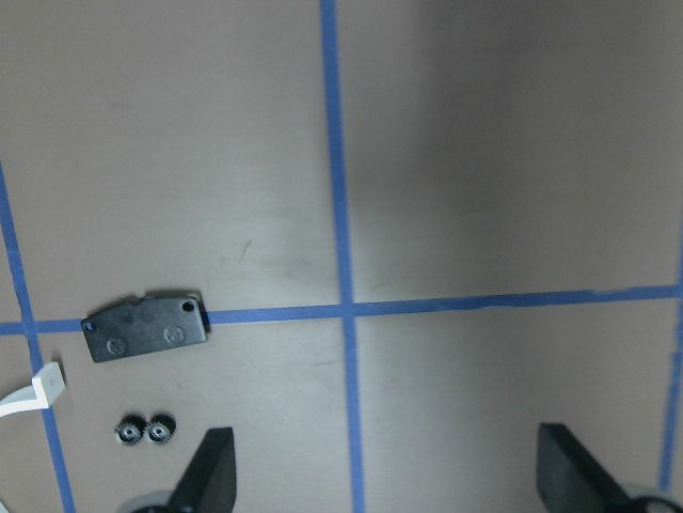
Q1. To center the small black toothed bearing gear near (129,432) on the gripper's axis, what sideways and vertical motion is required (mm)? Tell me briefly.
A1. Move 185 mm left and 106 mm down.

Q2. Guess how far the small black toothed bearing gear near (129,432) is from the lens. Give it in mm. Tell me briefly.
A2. Roughly 395 mm from the viewpoint.

